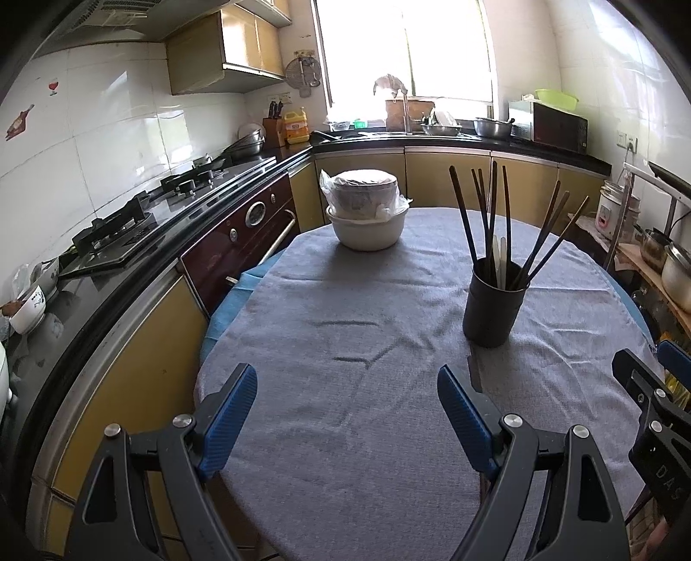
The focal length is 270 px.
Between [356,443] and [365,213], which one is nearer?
[356,443]

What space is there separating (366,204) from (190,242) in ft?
1.112

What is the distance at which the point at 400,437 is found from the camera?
0.253m

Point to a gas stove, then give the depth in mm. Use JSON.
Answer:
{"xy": [130, 224], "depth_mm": 454}

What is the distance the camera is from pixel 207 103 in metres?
1.027

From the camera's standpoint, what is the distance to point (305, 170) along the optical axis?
3.318ft

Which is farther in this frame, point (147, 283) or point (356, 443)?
point (147, 283)

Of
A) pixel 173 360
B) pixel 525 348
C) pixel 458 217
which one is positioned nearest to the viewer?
pixel 525 348

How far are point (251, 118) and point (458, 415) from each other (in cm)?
197.9

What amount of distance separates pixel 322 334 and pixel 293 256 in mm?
256

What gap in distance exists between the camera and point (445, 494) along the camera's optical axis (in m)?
0.193

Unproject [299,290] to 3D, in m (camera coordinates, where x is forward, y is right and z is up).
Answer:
(0.484, -0.084, 0.011)

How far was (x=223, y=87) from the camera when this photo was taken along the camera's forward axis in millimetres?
1010

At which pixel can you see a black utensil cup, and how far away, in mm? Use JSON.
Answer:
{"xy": [495, 301], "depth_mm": 282}

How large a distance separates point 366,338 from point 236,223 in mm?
403

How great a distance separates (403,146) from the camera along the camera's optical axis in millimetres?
1045

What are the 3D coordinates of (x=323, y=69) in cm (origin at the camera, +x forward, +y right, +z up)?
(124.1, -14.0, 146.5)

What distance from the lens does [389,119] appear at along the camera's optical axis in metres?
1.378

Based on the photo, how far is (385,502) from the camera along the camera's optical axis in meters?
0.198

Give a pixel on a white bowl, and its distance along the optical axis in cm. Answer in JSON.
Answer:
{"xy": [367, 232], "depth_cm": 51.9}
